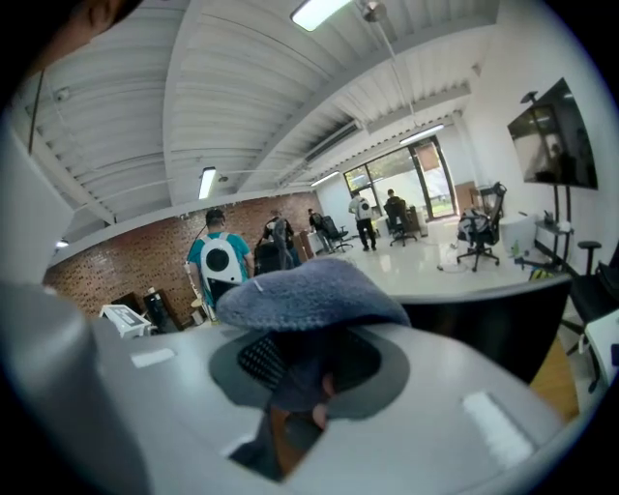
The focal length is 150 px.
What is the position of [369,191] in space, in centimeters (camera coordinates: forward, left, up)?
(505.2, -217.4, 186.7)

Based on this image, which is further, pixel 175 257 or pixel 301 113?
pixel 175 257

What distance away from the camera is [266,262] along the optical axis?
1.95 m

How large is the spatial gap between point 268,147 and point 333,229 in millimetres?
3102

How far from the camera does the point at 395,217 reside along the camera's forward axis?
3.04 metres

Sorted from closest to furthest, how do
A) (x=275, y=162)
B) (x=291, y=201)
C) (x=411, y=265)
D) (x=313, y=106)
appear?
1. (x=313, y=106)
2. (x=411, y=265)
3. (x=275, y=162)
4. (x=291, y=201)

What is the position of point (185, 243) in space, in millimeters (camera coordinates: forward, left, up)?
(2890, 3057, -27)

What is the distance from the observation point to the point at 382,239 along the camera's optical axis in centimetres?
420.9

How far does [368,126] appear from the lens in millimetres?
2664

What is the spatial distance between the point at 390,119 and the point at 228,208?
179.73 inches

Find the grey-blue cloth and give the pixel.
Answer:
(310, 296)

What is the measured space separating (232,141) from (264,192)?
8.386 ft

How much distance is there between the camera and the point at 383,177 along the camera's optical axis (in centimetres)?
456.6

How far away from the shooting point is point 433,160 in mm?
3289

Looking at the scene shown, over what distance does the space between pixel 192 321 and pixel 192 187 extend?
320.0 cm

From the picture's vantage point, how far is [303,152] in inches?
129.27

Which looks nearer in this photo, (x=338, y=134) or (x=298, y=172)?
(x=338, y=134)

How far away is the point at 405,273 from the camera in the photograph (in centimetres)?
207.7
